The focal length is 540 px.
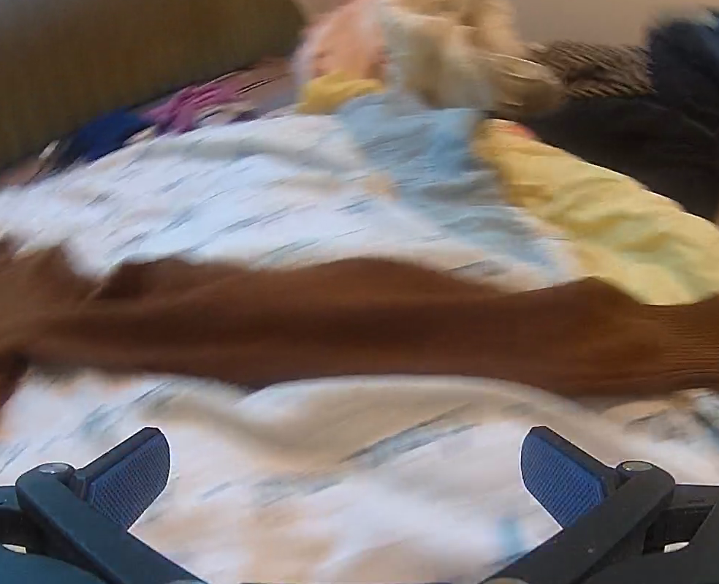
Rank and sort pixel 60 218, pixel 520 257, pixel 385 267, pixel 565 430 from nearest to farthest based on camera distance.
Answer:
pixel 565 430
pixel 385 267
pixel 520 257
pixel 60 218

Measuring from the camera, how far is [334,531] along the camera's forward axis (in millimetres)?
178

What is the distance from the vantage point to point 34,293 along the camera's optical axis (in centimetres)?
36.8

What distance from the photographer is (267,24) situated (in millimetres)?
1887

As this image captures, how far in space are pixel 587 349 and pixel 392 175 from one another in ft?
0.89

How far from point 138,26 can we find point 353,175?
139.1 cm

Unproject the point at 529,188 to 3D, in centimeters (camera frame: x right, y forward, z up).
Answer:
(14.0, 43.0, 8.6)

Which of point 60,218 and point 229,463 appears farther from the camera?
point 60,218

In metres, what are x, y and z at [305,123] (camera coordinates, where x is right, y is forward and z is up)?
(-0.056, 0.552, 0.176)

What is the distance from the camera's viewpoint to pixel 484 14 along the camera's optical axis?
2.383 ft

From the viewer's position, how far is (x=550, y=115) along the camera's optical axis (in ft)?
1.69

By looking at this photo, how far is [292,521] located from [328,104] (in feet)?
1.92

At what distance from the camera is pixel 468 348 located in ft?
0.75

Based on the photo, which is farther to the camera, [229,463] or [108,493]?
[229,463]

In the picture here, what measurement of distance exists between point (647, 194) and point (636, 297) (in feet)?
0.43

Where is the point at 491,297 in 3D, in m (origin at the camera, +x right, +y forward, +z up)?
(0.063, 0.255, -0.002)

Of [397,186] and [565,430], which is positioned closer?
[565,430]

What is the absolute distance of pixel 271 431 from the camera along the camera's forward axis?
216 millimetres

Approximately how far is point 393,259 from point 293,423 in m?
0.11

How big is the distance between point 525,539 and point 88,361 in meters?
0.24

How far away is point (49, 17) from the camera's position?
1.17 m

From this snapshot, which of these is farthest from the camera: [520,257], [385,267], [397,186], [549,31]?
[549,31]

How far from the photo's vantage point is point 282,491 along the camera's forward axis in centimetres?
19.4
